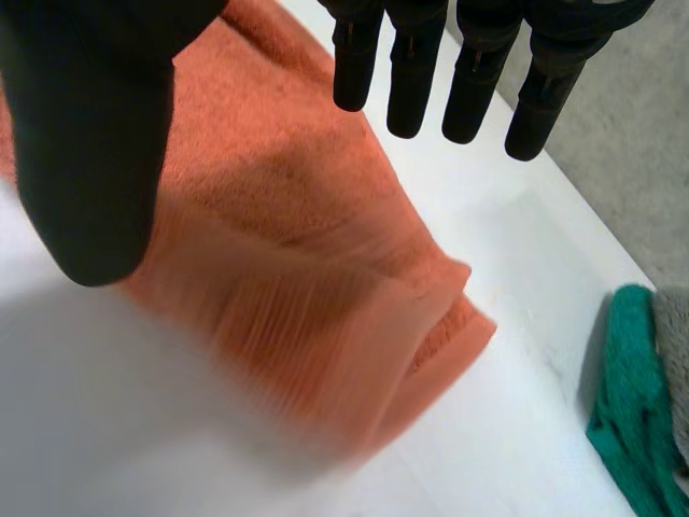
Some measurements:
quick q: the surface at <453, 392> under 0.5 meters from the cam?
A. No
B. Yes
B. Yes
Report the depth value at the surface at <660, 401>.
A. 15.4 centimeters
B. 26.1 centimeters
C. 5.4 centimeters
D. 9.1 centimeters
B. 26.1 centimeters
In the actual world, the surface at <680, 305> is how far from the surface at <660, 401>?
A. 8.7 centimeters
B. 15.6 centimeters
A. 8.7 centimeters
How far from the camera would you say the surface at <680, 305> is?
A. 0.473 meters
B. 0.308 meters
B. 0.308 meters
